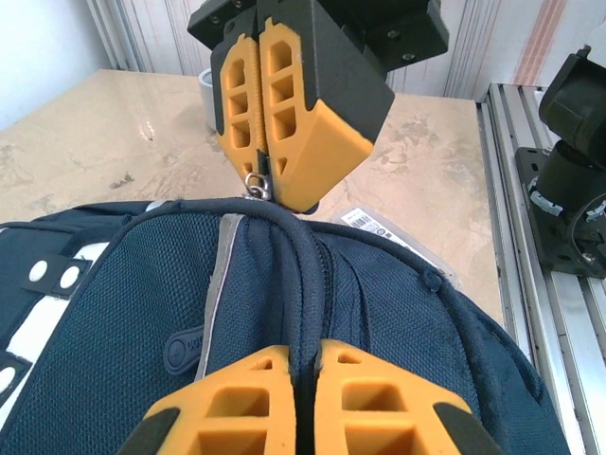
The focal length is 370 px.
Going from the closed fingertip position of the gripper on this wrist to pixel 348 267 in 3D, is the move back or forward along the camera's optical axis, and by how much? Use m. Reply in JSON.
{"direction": "forward", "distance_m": 0.029}

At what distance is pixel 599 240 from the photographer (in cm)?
35.0

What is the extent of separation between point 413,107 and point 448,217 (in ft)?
0.830

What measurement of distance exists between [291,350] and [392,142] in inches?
18.20

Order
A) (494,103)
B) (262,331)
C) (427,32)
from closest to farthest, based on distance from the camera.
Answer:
(262,331) → (427,32) → (494,103)

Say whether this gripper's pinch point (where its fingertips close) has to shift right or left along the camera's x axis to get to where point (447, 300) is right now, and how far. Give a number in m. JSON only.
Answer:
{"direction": "right", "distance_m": 0.047}

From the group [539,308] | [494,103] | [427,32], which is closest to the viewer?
[427,32]

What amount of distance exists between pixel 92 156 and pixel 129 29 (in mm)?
375

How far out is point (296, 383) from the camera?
2.90 inches

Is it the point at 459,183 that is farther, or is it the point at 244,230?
the point at 459,183

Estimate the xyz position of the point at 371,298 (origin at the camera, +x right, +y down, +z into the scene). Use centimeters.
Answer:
(2.3, 2.3, 11.6)

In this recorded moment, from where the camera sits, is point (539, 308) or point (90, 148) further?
point (90, 148)

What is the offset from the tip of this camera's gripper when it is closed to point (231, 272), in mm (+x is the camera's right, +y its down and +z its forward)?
(-22, -20, 21)

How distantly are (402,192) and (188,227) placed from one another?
32.7 centimetres

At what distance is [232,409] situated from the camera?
72 millimetres

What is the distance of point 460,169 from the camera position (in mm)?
455

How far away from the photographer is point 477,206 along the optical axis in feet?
1.332

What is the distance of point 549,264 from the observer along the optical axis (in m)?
0.338

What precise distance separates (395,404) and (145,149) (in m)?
0.522

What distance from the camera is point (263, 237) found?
11.8 centimetres

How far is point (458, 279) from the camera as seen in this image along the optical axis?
33.3cm

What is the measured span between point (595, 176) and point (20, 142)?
720 millimetres

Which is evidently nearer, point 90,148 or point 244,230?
point 244,230

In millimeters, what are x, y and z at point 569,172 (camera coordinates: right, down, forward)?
(260, -50, 351)

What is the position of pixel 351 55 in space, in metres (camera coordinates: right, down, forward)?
(0.019, -0.061, 0.132)

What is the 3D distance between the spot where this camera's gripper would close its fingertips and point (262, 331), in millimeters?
20

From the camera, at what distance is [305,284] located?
9.4cm
